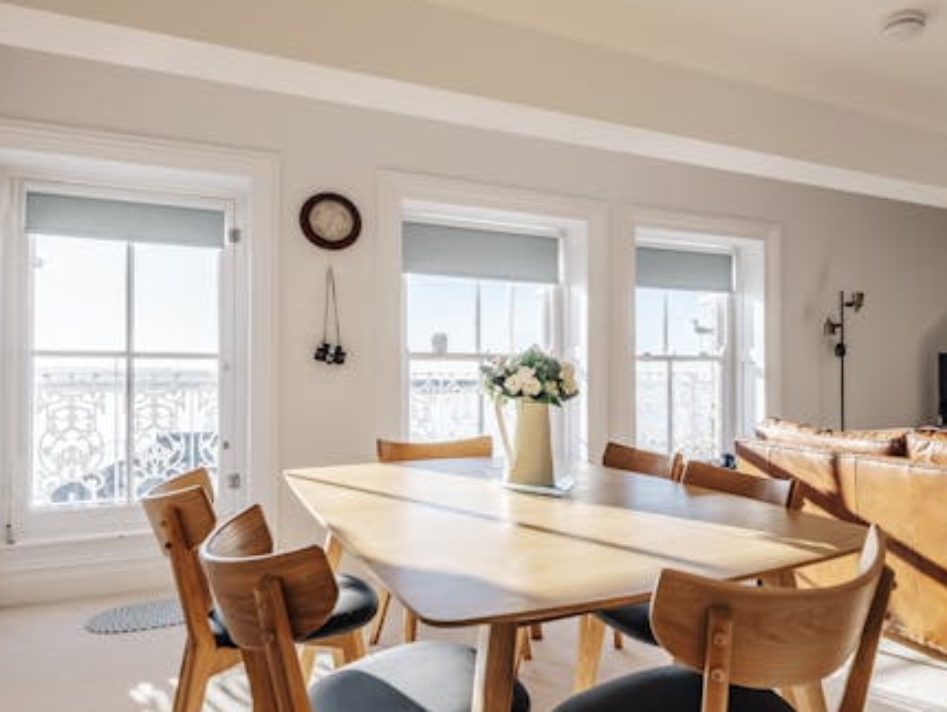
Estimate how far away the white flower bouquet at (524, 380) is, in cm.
225.4
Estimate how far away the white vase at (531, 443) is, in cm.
227.1
